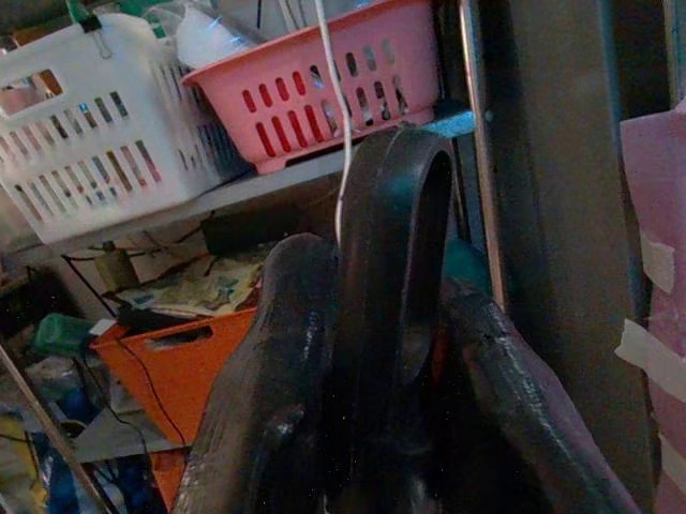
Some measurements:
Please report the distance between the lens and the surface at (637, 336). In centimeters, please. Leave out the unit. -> 29.4
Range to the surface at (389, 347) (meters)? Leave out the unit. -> 0.061
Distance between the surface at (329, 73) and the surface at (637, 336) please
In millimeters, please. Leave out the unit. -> 351
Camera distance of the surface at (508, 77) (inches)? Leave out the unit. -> 16.9
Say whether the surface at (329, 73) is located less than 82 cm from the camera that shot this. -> yes
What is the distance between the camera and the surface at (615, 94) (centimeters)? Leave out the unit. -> 25.4
